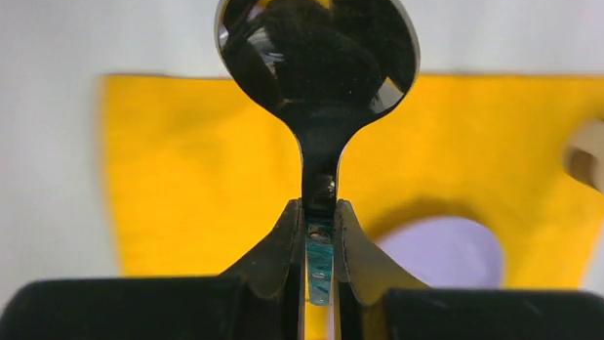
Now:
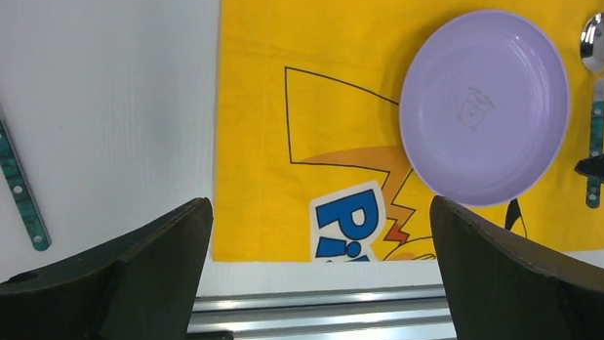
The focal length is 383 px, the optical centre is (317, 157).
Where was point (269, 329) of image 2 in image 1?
out of view
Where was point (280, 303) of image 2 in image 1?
out of view
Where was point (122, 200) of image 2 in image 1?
out of view
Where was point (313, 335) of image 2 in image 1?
out of view
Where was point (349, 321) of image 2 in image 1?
out of view
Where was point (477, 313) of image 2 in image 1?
on the gripper
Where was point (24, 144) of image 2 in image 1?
out of view
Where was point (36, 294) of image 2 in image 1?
on the gripper
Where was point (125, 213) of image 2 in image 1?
out of view
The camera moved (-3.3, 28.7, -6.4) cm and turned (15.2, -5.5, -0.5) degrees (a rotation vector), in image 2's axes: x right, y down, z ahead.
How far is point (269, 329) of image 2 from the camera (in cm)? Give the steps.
Same point in image 1: out of view, so can't triangulate
Estimated depth ≈ 39.4 cm
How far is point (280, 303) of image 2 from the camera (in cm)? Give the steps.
Same point in image 1: out of view, so can't triangulate
Estimated depth ≈ 39.4 cm
